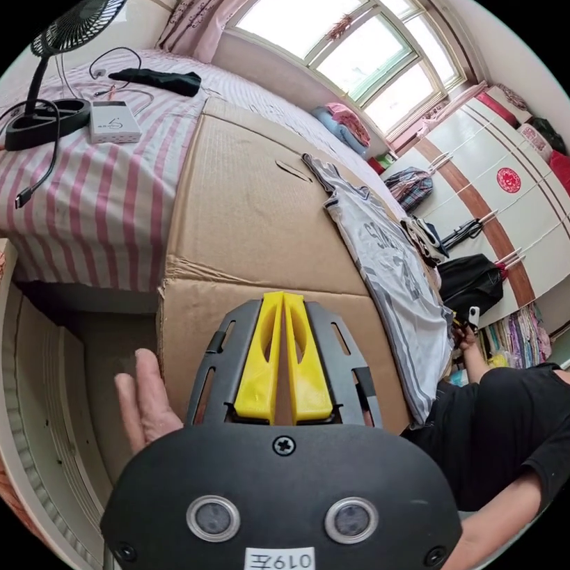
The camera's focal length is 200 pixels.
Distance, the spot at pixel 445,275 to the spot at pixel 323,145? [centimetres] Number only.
167.5

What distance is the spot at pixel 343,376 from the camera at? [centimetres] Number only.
7.1

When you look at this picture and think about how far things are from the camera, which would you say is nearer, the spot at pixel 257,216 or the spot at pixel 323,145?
spot at pixel 257,216

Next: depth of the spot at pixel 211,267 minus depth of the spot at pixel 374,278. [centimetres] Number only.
-19.6

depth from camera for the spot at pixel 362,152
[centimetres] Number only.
170.8

